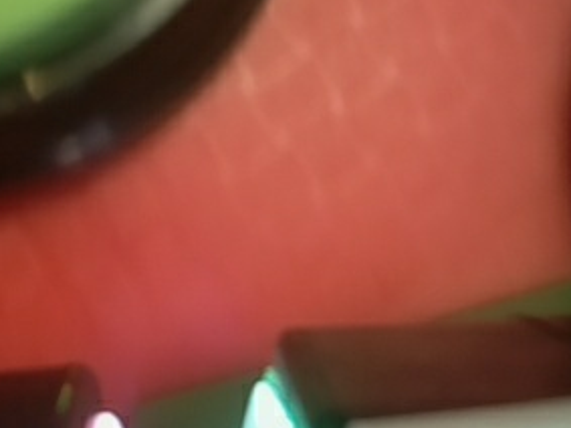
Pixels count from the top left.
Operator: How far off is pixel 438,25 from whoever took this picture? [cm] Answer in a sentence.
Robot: The distance between the lens and pixel 438,25 is 9 centimetres.
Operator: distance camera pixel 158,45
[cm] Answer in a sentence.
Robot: The z-distance from the camera to pixel 158,45 is 6 centimetres.
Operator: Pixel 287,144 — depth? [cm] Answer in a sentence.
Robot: Pixel 287,144 appears at a camera distance of 8 centimetres.
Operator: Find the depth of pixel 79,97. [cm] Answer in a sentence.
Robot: From the lens, pixel 79,97 is about 6 centimetres away.
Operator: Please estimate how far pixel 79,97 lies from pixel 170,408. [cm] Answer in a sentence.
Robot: The actual distance between pixel 79,97 and pixel 170,408 is close to 4 centimetres.
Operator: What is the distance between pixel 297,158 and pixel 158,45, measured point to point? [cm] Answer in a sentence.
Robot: The distance separating pixel 297,158 and pixel 158,45 is roughly 3 centimetres.
